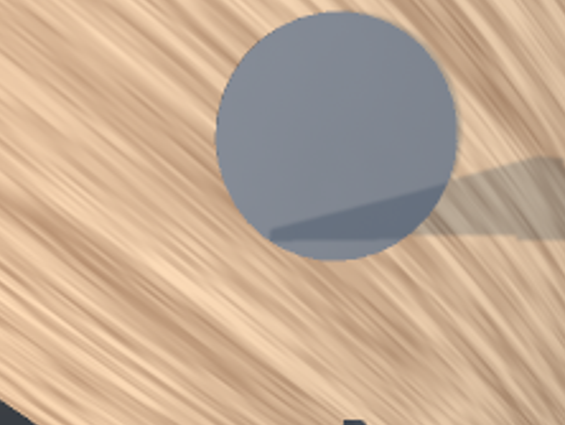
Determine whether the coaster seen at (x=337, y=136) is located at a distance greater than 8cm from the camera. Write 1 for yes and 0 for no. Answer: 1
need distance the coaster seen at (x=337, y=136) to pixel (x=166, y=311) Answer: 9.5cm
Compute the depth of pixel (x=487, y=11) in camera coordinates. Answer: 20.3cm
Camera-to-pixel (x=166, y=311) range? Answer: 21.2cm
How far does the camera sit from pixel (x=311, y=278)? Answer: 21.9cm
